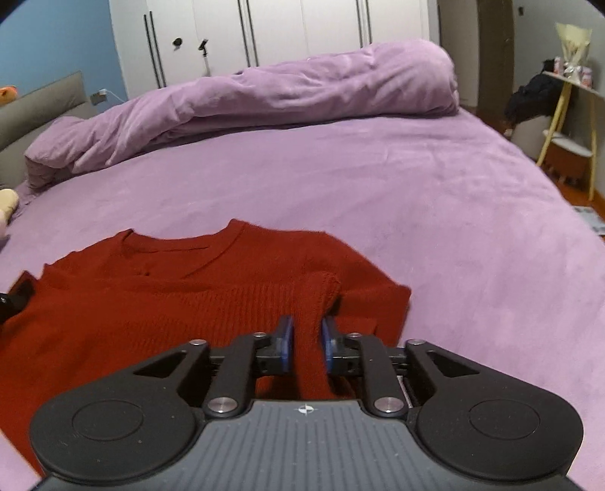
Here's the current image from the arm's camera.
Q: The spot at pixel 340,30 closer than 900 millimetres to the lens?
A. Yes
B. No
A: B. No
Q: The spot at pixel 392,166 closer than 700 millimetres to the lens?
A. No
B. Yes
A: B. Yes
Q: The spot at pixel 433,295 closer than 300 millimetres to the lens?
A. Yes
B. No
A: A. Yes
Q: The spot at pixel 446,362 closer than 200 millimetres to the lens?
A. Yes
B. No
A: A. Yes
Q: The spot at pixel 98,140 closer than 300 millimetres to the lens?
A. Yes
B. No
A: B. No
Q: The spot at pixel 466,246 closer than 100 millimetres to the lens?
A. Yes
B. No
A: B. No
